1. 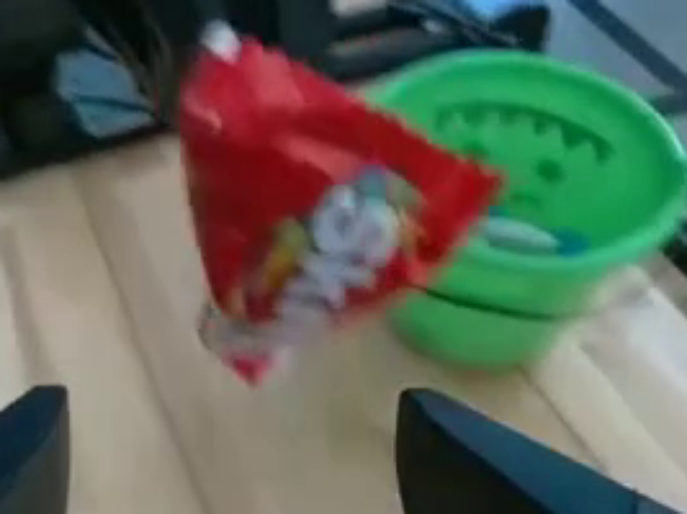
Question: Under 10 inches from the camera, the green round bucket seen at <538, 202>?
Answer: No.

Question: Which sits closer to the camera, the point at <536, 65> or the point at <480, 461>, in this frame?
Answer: point at <480, 461>

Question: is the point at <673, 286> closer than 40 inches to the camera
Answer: Yes.

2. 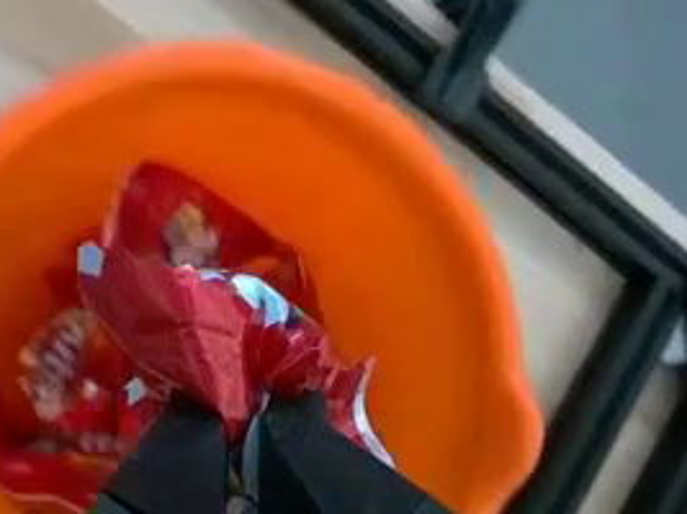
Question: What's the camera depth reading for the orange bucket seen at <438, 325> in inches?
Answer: 9.9

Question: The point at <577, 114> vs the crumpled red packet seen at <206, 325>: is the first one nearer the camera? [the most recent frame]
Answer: No.

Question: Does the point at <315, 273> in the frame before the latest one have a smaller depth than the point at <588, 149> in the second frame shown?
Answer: Yes.

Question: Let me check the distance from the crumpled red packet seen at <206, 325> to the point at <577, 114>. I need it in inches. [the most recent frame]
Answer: 57.5

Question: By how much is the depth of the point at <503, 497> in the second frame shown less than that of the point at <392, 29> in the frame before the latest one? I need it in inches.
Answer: 20.6

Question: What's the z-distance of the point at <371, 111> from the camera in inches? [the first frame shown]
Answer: 5.1

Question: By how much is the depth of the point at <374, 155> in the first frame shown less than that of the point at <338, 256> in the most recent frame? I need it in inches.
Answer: 5.6

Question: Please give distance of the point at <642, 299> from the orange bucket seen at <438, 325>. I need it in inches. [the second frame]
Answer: 7.5

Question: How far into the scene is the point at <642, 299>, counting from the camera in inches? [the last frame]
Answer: 16.2

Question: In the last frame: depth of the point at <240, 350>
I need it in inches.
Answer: 4.3

